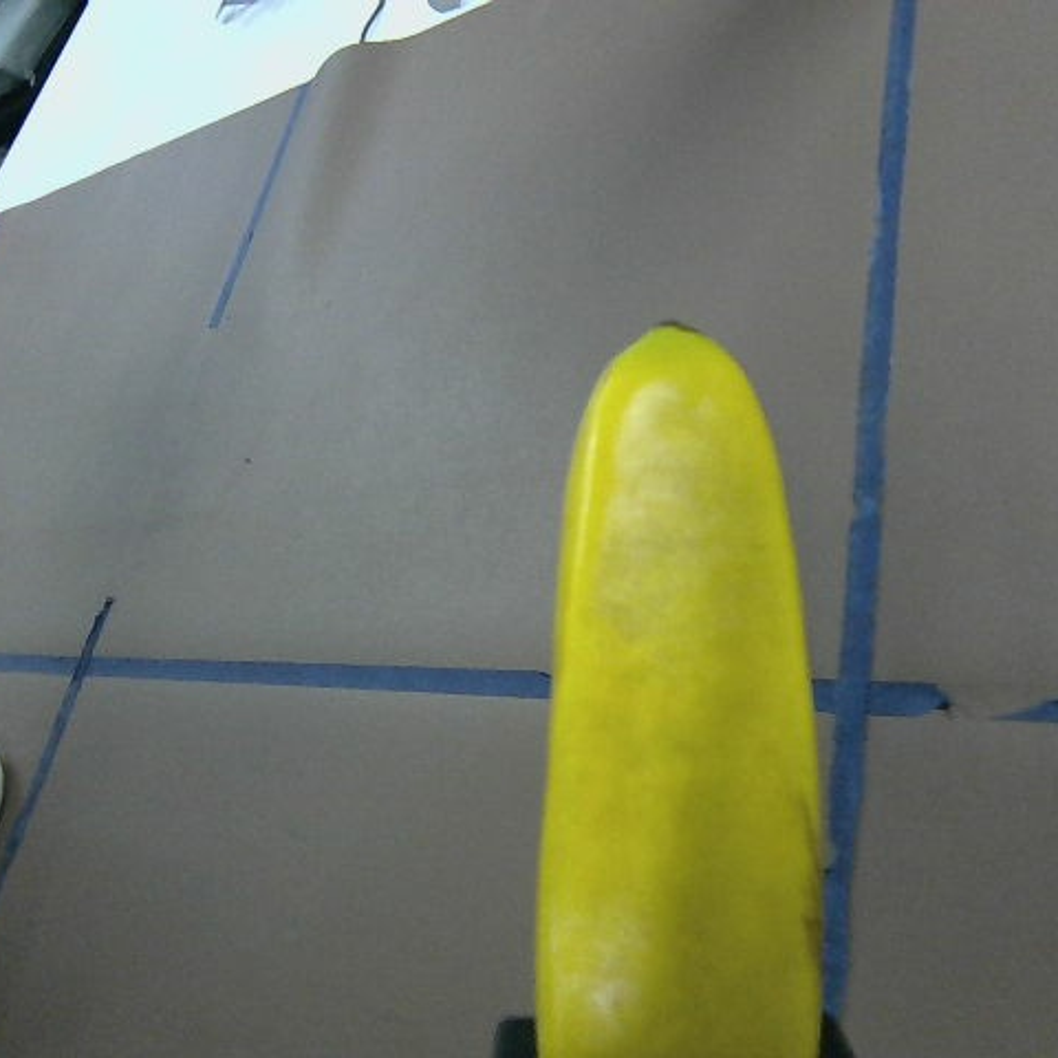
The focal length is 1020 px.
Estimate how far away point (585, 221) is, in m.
0.46
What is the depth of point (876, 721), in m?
0.29
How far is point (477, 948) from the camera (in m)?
0.33
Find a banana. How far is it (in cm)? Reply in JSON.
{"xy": [682, 825], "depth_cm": 11.2}
